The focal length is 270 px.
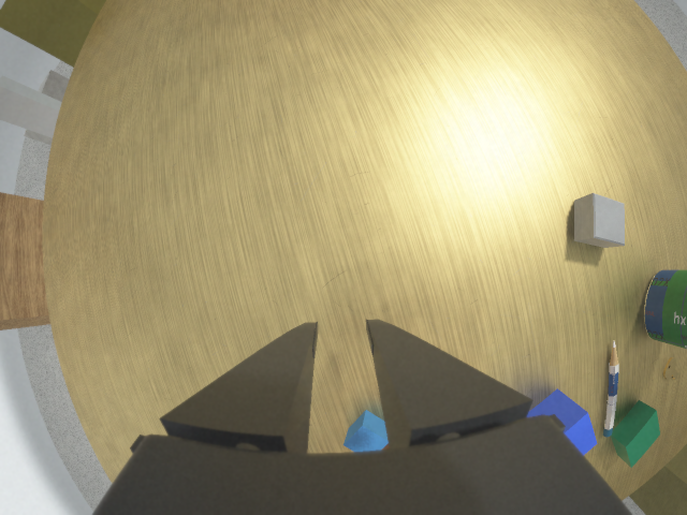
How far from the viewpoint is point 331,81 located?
0.193 m

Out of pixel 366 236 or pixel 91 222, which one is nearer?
pixel 366 236

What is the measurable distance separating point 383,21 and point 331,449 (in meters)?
0.376

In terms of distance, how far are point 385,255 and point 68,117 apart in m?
0.667

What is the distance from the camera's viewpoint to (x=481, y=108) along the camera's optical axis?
17.0 centimetres

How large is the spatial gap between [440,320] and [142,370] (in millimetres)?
297

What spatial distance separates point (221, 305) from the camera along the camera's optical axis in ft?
0.663

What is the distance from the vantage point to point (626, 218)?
0.468ft

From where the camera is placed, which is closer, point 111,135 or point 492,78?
point 492,78

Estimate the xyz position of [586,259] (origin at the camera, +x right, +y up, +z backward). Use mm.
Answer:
(187, -1, -152)

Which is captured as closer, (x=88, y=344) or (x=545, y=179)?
(x=545, y=179)

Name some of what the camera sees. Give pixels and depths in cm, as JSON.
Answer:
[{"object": "block", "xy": [570, 417], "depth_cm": 11.6}, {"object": "pencil", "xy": [612, 393], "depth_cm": 13.1}, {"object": "cube", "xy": [366, 433], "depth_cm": 15.6}]

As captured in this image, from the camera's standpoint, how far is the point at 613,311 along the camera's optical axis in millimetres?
144

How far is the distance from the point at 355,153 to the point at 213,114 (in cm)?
14.7

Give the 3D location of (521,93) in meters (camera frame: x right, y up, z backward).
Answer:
(0.147, 0.135, -0.164)

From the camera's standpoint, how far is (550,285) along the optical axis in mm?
158

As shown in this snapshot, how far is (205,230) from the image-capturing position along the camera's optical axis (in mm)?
207

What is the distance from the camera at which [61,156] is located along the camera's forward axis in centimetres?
28.8
